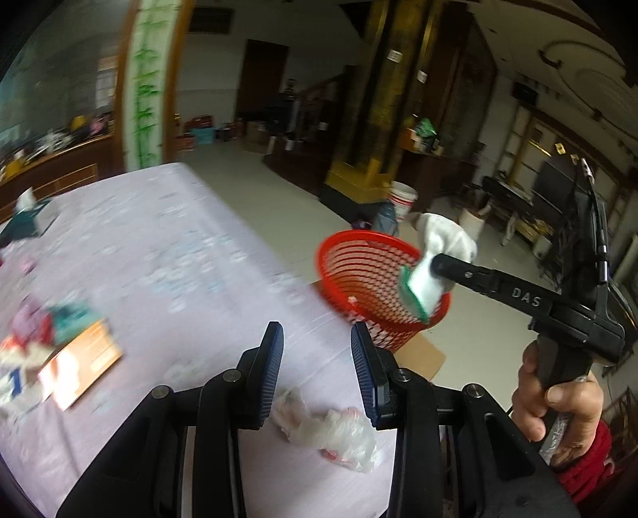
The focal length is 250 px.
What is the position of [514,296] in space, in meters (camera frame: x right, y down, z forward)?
(0.116, 0.018, 0.109)

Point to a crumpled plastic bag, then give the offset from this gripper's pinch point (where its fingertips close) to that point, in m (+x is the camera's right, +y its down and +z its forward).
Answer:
[339, 434], offset (0.019, 0.111, 0.045)

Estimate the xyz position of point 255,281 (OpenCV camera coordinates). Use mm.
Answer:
(-78, 20, 305)

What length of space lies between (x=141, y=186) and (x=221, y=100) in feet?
14.309

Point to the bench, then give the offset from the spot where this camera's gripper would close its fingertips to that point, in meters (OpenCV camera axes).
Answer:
(167,247), offset (-0.232, -0.063, 0.199)

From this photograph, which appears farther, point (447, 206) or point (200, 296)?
point (447, 206)

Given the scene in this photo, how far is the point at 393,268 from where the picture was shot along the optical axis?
42.8cm

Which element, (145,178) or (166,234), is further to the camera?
(145,178)

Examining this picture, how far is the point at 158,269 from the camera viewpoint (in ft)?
0.947

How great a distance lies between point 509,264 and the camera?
7.664ft

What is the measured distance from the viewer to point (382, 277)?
44.3 cm

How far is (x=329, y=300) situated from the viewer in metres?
0.299

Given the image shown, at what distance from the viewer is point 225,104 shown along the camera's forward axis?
3.611m

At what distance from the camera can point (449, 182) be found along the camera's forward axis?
3.364 metres

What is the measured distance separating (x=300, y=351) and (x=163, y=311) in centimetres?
16.5

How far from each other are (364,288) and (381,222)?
1.402m

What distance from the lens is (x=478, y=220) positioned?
6.890ft

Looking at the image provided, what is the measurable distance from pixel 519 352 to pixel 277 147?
11.728ft

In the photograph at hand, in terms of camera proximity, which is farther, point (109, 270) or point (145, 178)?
point (145, 178)
